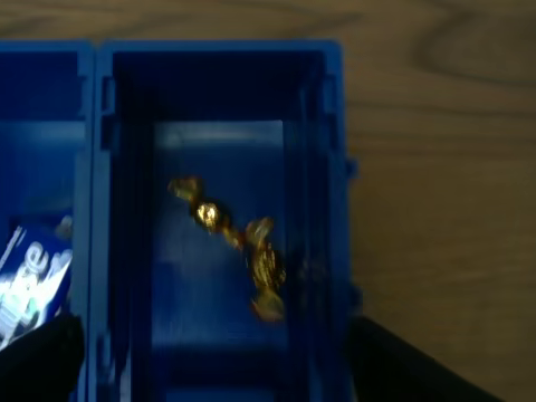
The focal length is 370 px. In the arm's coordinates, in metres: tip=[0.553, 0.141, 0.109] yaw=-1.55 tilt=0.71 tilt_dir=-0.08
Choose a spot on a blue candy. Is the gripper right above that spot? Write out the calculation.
Blue candy: at (19, 292)
Spot straight below the gripper: (220, 274)
Offset right in the image ≈ -0.099 m
Offset up in the image ≈ -0.006 m
Image right, in the arm's axes = (cos(yaw), sin(yaw)) = (cos(-1.55), sin(-1.55)) = (0.021, -1.000)
Image up, in the arm's axes = (-sin(yaw), cos(yaw)) = (1.000, 0.021)
Move = offset right × image right + offset up × image up = -0.099 × (0.021, -1.000) + (-0.006) × (1.000, 0.021) = (-0.008, 0.099) m
Target = tip + move = (0.553, 0.141) + (-0.008, 0.099) = (0.545, 0.240) m
Distance to move = √((-0.008)² + 0.099²) = 0.099 m
Lined up (within 0.02 m)? 0.099 ≥ 0.02, so no
